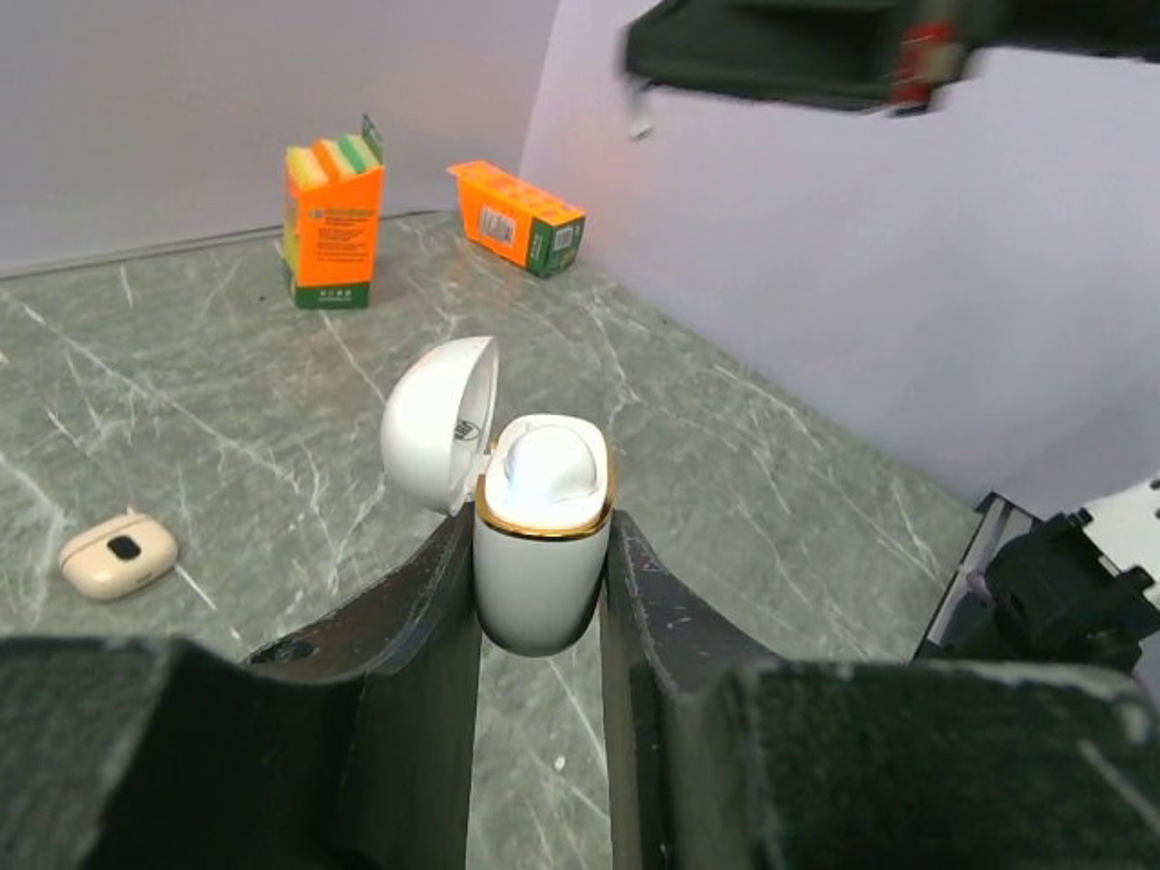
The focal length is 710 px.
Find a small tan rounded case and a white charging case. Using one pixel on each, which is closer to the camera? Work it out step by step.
Small tan rounded case: at (122, 553), depth ~ 39.0 cm
White charging case: at (541, 488), depth ~ 11.3 cm
Depths: 11.3 < 39.0
Closer: white charging case
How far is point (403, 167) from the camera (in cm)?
84.6
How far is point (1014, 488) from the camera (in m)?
0.724
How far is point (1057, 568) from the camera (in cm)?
42.8
